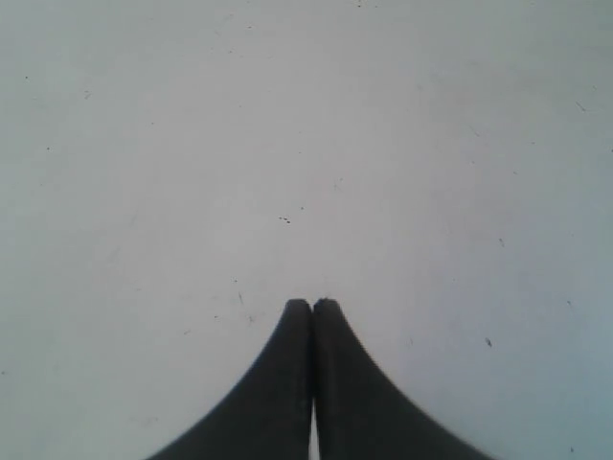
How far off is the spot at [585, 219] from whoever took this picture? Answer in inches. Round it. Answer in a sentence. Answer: From the viewpoint of this photo, the spot at [585, 219] is 13 in away.
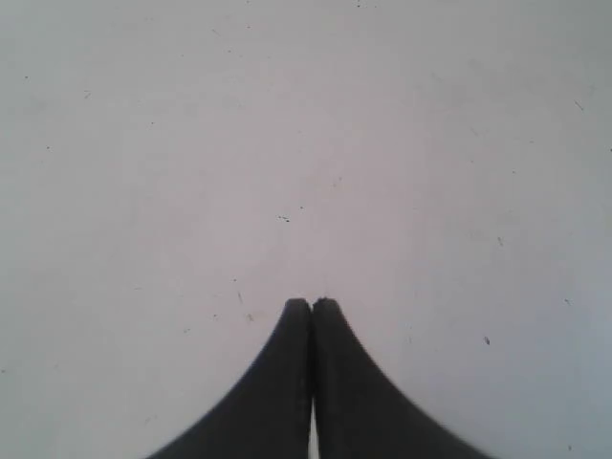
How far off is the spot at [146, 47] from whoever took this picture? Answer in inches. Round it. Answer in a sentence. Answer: From the viewpoint of this photo, the spot at [146, 47] is 20 in away.
